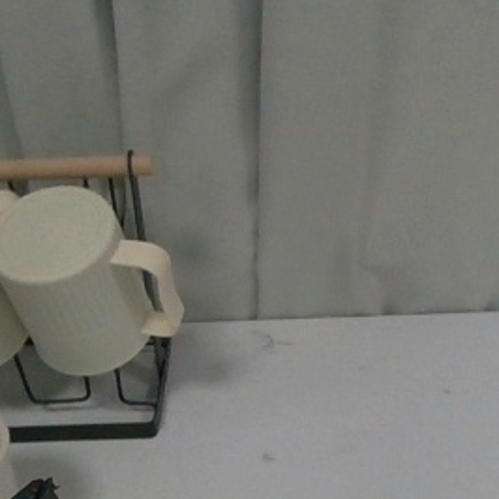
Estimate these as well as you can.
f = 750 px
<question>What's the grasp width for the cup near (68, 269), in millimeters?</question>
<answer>84 mm</answer>
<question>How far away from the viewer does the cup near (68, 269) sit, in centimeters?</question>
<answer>41.2 cm</answer>
